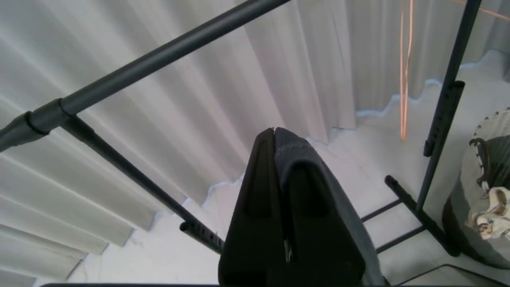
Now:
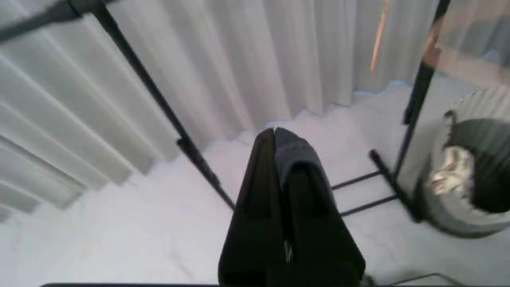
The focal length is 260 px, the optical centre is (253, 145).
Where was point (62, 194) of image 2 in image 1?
[63, 267]
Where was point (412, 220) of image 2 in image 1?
[448, 253]
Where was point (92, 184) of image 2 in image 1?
[93, 249]
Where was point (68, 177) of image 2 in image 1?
[67, 246]
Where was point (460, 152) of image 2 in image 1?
[505, 193]
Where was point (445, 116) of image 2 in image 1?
[472, 144]
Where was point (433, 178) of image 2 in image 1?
[477, 220]
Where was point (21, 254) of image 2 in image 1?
out of view
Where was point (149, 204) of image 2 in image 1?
[157, 264]
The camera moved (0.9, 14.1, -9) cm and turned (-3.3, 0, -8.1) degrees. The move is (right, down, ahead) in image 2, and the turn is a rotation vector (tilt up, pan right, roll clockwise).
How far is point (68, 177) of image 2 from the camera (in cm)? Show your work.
Same point in image 1: (67, 246)
Lens distortion: small
With the camera's turn undone = (67, 246) rotated by (3.3, 0, 8.1) degrees = (59, 203)
Disparity in y = 203 - 177 = 26 px
Pixels from centre = 203 - 145 = 58 px
Depth = (focal length · move down - pixels from centre · move ahead) / disparity = (260 · 14.1 - 58 · (-9)) / 26 = (3666 - (-522)) / 26 = 4188 / 26 = 161.1 cm
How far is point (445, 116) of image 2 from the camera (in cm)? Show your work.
Same point in image 1: (472, 144)
Lens distortion: small
With the camera's turn undone = (472, 144) rotated by (3.3, 0, 8.1) degrees = (471, 160)
Disparity in y = 160 - 116 = 44 px
Pixels from centre = 160 - 145 = 15 px
Depth = (focal length · move down - pixels from centre · move ahead) / disparity = (260 · 14.1 - 15 · (-9)) / 44 = (3666 - (-135)) / 44 = 3801 / 44 = 86.4 cm
